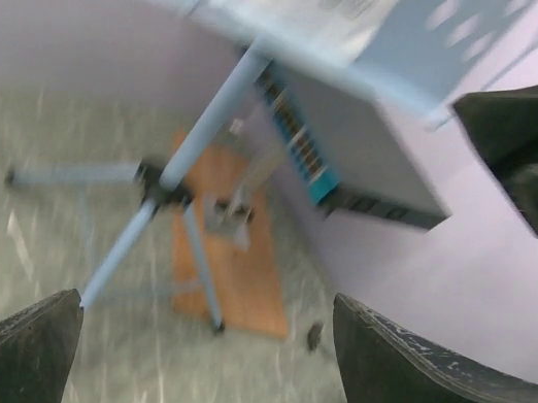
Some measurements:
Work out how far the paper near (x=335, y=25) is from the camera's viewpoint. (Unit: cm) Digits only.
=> 25.8
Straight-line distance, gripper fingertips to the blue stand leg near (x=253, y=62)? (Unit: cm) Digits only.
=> 25.1
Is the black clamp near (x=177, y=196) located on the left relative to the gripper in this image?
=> yep
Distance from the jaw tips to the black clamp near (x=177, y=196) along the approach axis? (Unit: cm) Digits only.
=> 23.6
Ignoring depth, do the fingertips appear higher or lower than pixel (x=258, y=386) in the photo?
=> higher
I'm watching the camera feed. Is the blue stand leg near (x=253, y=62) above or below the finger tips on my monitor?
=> above
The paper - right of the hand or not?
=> yep
